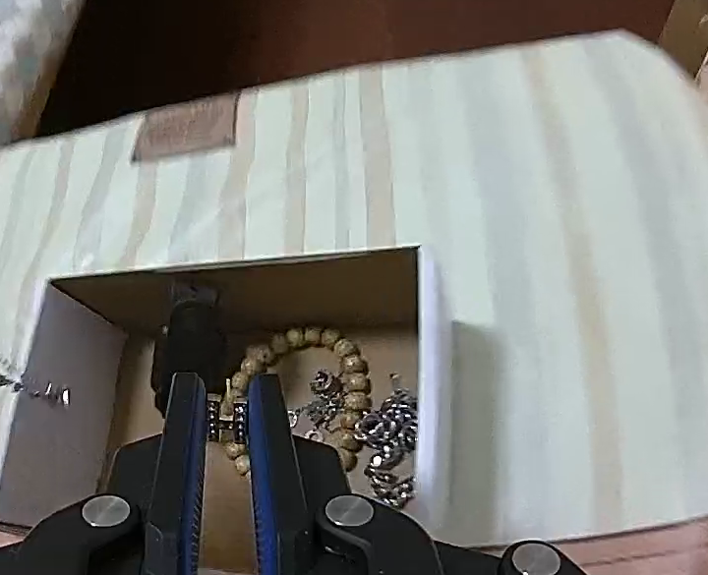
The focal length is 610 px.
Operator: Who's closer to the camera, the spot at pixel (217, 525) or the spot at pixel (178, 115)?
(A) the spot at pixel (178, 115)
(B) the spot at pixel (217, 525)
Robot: (B)
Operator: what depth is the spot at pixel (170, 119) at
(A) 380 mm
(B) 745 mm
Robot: (A)
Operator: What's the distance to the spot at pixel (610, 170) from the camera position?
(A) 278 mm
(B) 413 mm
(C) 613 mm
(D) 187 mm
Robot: (A)
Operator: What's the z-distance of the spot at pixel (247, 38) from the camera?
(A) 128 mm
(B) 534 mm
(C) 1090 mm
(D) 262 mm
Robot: (C)
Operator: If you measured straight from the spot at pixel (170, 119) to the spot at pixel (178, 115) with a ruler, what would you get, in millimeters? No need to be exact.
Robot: 6 mm
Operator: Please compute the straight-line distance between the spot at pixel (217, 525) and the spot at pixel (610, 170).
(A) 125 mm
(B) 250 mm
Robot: (B)
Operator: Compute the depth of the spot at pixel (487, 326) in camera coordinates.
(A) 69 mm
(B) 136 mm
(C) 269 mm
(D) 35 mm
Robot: (C)
